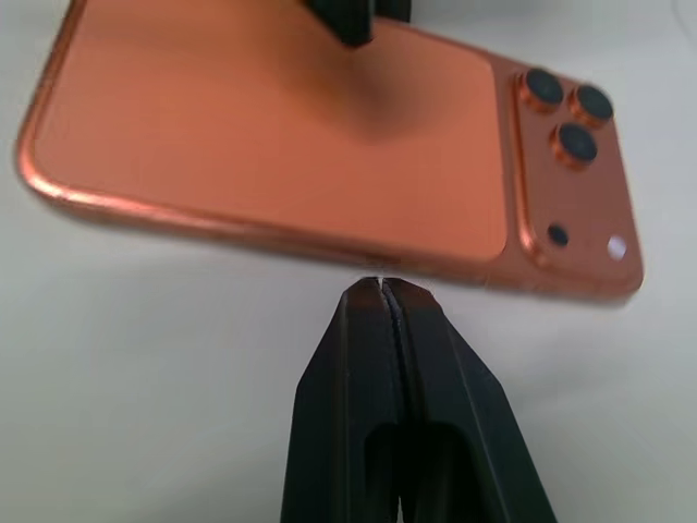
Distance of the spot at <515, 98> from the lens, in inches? Close to 5.4 in.
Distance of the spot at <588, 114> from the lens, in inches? Close to 5.4 in.
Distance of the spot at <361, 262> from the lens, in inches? Close to 4.1 in.
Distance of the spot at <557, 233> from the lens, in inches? Close to 4.8 in.
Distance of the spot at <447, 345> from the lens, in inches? Close to 2.6 in.
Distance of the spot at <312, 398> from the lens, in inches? Close to 2.4 in.
